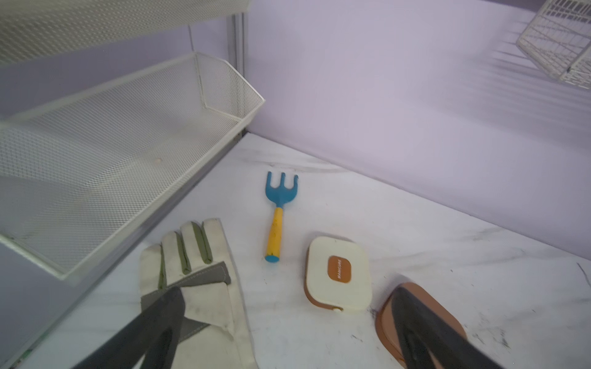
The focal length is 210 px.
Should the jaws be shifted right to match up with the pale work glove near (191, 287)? no
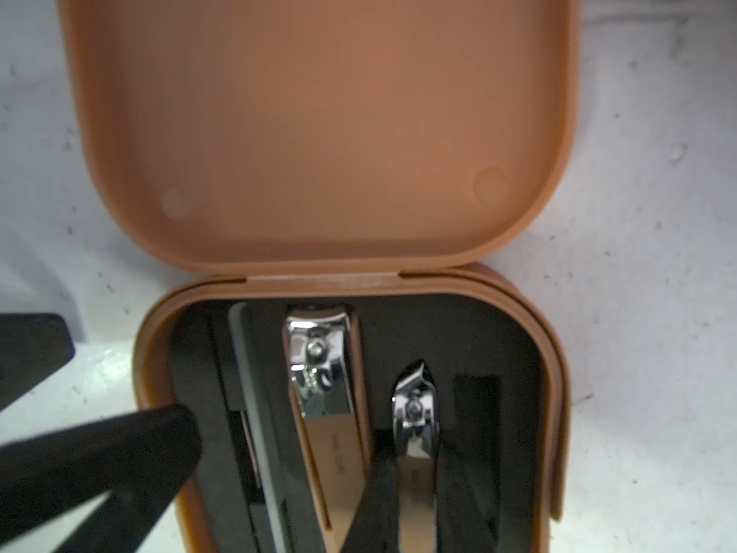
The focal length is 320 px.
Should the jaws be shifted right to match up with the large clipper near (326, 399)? no
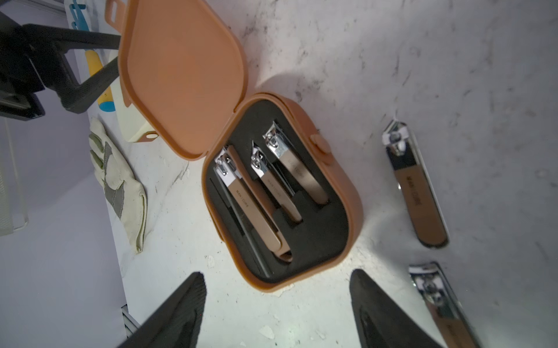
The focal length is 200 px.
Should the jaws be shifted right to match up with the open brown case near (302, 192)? yes
